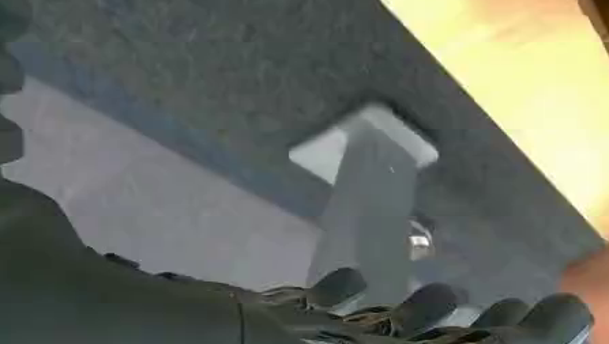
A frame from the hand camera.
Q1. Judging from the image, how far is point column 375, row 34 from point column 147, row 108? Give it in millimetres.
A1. 626 millimetres

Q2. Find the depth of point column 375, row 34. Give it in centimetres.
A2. 133.4 centimetres

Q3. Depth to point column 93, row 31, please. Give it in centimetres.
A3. 139.3 centimetres

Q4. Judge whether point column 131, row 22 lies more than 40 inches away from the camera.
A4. yes

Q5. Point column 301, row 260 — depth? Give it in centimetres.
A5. 227.0 centimetres

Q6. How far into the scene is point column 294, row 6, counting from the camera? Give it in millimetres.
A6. 1289 millimetres

